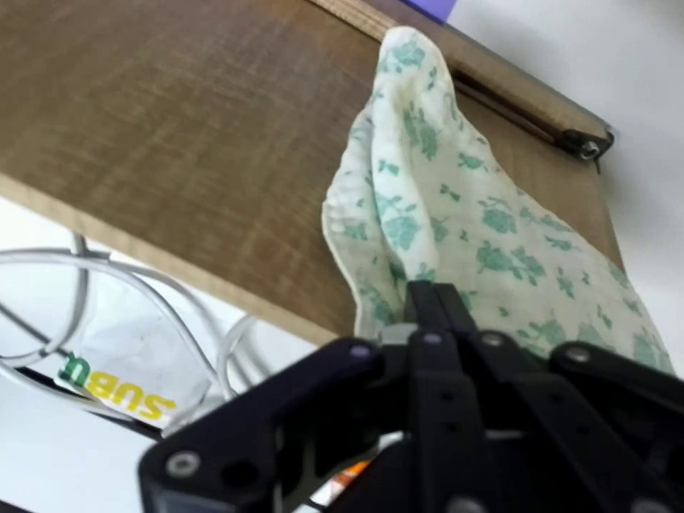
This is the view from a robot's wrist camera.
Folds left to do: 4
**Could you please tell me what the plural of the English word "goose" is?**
The plural of "goose" is "geese".

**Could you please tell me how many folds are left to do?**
There are 4 folds left to do.

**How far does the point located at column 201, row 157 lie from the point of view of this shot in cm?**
18.8 cm

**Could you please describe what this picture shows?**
A black gripper is at a pale fabric with a green floral print, which lies over a brown wooden surface, with light-coloured cables and a wrapper with green and yellow lettering nearby on a white surface.

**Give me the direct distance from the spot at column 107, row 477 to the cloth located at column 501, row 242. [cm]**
49.0 cm

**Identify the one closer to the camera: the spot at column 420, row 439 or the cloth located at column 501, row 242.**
the spot at column 420, row 439

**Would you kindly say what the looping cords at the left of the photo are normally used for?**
Cords like these are normally used to carry electrical power or data.

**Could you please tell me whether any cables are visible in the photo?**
Yes, there are cables on the left side.

